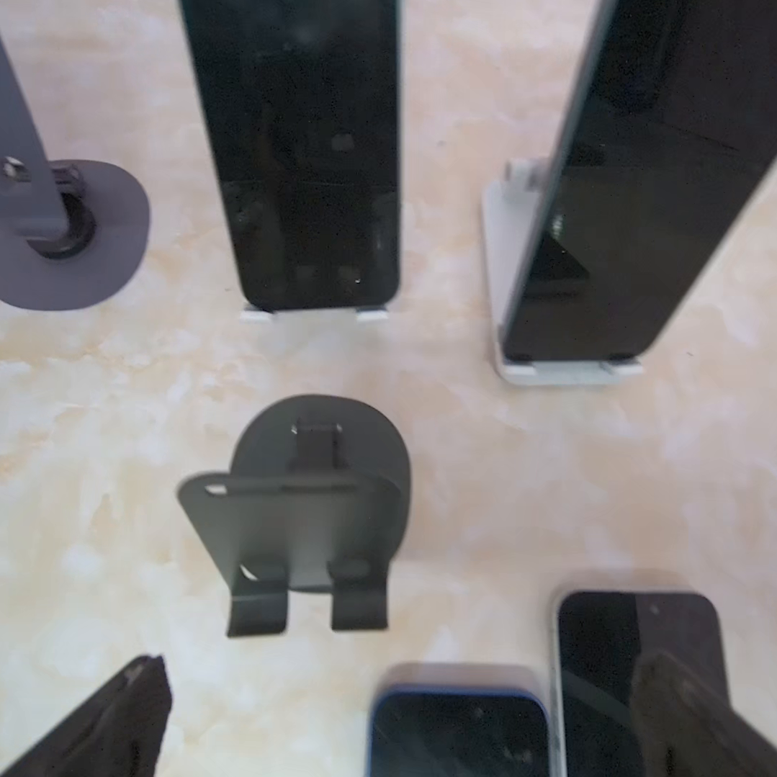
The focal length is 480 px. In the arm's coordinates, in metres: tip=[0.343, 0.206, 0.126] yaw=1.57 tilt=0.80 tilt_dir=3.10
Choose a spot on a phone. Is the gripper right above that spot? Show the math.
Phone: at (460, 745)
Where the gripper would land: (386, 632)
Error right in the picture ≈ 0.029 m
Error up in the picture ≈ -0.037 m
Picture right, in the arm's axes = (cos(yaw), sin(yaw)) = (cos(1.57), sin(1.57)) = (0.001, 1.000)
Picture up, in the arm's axes = (-sin(yaw), cos(yaw)) = (-1.000, 0.001)
Move = error right × picture right + error up × picture up = 0.029 × (0.001, 1.000) + (-0.037) × (-1.000, 0.001) = (0.037, 0.029) m
New position = tip + move = (0.343, 0.206) + (0.037, 0.029) = (0.380, 0.235) m
Length of the move = √(0.037² + 0.029²) = 0.047 m
Lined up (within 0.02 m)? 0.047 ≥ 0.02, so no
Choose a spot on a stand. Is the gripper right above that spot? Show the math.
Stand: at (340, 443)
Where the gripper would land: (386, 632)
Error right in the picture ≈ -0.022 m
Error up in the picture ≈ 0.074 m
Picture right, in the arm's axes = (cos(yaw), sin(yaw)) = (cos(1.57), sin(1.57)) = (0.001, 1.000)
Picture up, in the arm's axes = (-sin(yaw), cos(yaw)) = (-1.000, 0.001)
Move = error right × picture right + error up × picture up = -0.022 × (0.001, 1.000) + 0.074 × (-1.000, 0.001) = (-0.074, -0.022) m
New position = tip + move = (0.343, 0.206) + (-0.074, -0.022) = (0.269, 0.184) m
Length of the move = √((-0.074)² + (-0.022)²) = 0.077 m
Lined up (within 0.02 m)? 0.077 ≥ 0.02, so no
